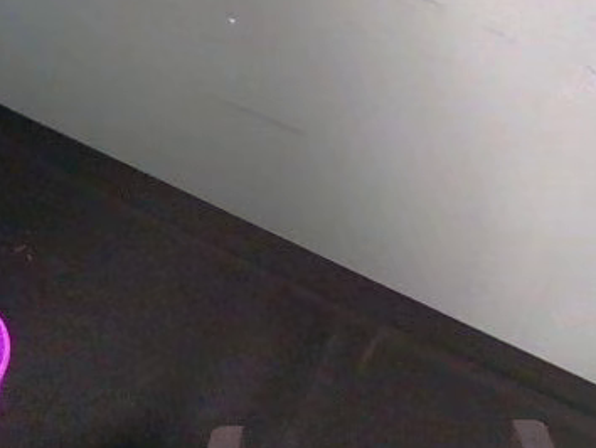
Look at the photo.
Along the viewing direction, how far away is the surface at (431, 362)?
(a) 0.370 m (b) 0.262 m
a
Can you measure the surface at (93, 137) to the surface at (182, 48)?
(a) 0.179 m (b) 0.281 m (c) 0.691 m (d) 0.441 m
a
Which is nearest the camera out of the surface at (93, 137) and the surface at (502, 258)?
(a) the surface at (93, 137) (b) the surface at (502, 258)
b
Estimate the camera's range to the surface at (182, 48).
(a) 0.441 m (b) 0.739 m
b
